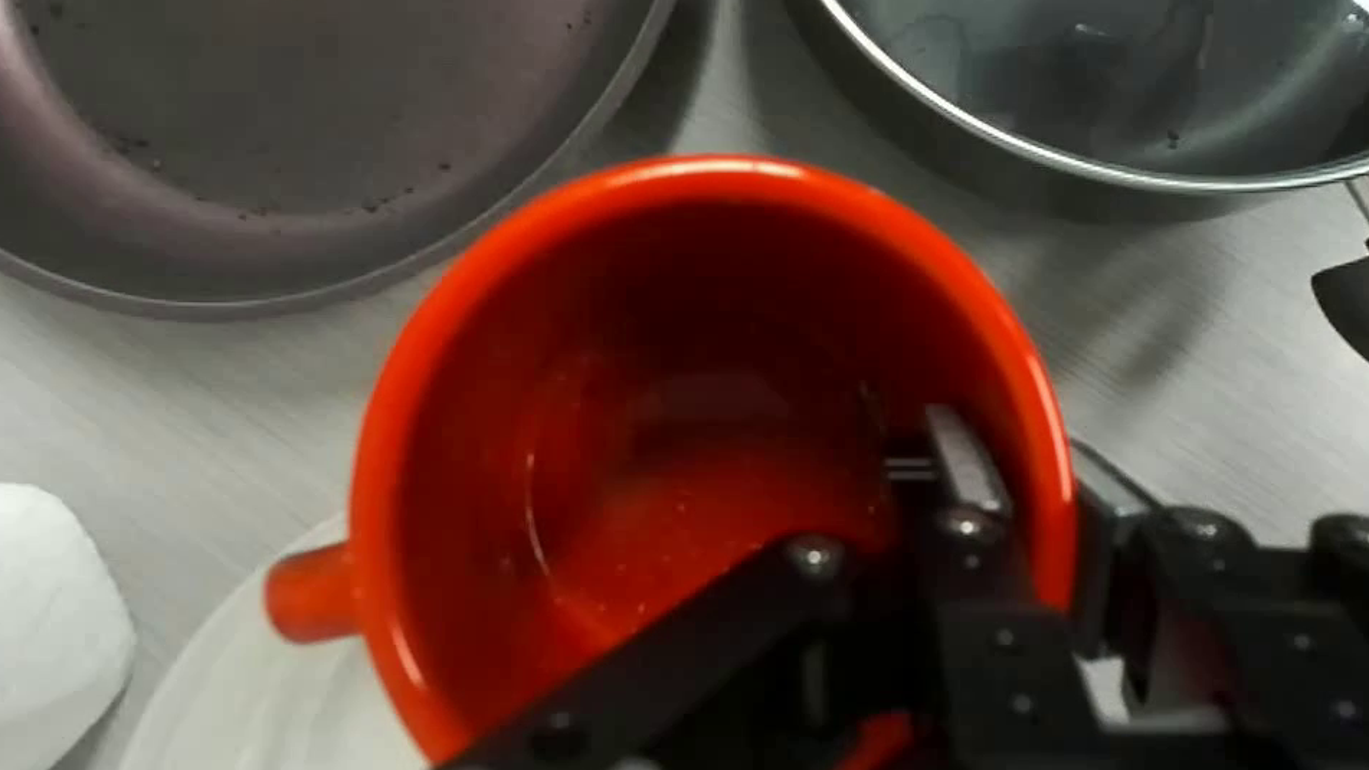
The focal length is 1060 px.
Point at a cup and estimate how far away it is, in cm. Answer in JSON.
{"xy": [707, 323], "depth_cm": 20.3}
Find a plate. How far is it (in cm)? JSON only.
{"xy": [272, 757], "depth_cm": 36.3}
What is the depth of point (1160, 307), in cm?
36.9
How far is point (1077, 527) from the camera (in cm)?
13.8
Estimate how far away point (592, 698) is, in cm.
9.7
